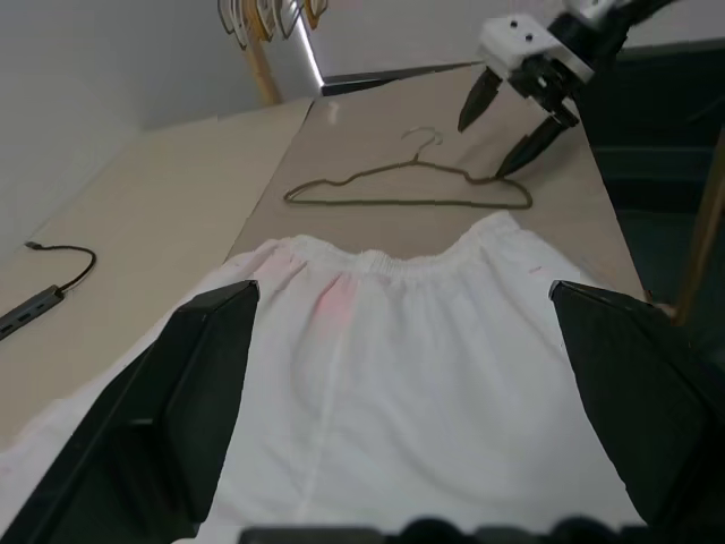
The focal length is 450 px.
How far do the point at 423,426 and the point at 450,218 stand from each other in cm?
23.1

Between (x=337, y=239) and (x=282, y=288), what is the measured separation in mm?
99

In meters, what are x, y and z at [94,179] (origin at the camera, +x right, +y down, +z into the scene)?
(-0.498, -0.169, 0.822)

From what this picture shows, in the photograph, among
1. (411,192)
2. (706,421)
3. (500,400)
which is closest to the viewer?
(706,421)

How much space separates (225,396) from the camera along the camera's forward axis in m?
0.079

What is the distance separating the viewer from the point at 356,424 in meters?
0.301

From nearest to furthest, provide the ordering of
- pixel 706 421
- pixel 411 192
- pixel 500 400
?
pixel 706 421 → pixel 500 400 → pixel 411 192

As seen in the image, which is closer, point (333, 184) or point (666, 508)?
point (666, 508)

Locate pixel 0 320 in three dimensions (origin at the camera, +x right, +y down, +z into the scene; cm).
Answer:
(-41.5, 5.7, 50.6)

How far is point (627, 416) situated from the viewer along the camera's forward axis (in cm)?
7.6

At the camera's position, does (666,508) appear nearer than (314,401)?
Yes

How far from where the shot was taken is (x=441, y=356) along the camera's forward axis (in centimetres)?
32.5

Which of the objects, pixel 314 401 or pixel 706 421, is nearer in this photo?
pixel 706 421

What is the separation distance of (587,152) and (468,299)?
0.780ft

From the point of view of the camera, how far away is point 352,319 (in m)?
0.365

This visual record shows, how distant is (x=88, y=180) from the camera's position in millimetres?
807

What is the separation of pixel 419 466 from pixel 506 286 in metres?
0.154

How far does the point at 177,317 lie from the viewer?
7.6 centimetres

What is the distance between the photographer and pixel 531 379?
0.298m

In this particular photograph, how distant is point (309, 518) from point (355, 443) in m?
0.052

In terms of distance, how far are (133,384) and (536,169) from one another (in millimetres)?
476

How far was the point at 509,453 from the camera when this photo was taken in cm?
27.2

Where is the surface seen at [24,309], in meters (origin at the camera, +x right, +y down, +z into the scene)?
(-0.394, 0.046, 0.513)
